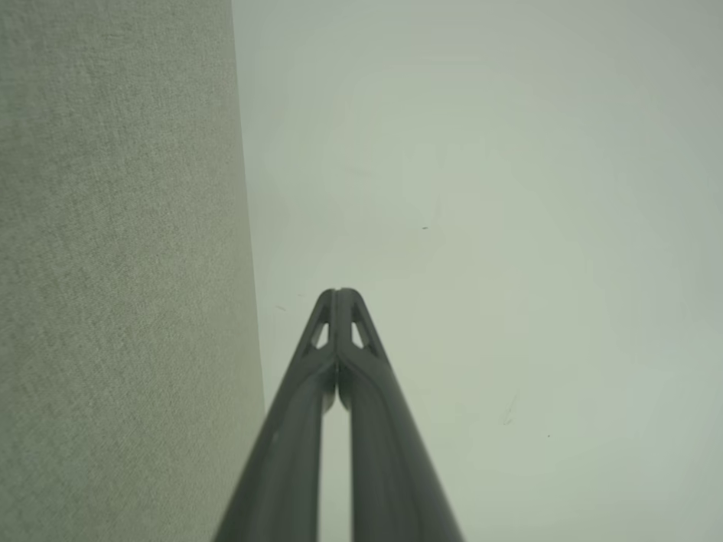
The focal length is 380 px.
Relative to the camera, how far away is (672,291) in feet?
1.826

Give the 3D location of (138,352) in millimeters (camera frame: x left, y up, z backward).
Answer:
(109, -40, -174)

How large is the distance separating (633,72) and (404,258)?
361 mm

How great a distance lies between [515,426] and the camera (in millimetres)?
698

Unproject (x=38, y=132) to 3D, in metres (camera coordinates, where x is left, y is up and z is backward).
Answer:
(0.102, 0.044, -0.107)

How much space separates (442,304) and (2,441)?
1.809ft

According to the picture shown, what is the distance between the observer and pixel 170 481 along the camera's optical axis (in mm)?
230

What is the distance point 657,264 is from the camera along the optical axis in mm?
542

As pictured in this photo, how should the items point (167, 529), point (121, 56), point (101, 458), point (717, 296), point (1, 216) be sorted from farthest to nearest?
point (717, 296) > point (167, 529) > point (101, 458) > point (121, 56) > point (1, 216)

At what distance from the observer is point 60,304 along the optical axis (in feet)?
0.409

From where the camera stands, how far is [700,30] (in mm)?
414

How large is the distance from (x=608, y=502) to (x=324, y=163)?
84.6 centimetres

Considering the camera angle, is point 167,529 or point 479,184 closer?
point 167,529

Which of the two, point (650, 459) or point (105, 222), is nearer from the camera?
point (105, 222)

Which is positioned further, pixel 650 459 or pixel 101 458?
pixel 650 459

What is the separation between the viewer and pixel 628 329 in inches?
23.29

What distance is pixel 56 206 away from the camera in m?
0.117

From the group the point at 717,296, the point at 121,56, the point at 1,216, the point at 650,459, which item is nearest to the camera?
the point at 1,216

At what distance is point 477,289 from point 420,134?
0.246m

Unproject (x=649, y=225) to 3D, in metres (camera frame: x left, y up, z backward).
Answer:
(-0.384, 0.061, -0.519)

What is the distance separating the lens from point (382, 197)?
1.814 ft

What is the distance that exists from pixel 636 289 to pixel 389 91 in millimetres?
450

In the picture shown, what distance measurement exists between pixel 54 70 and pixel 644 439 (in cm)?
90.7
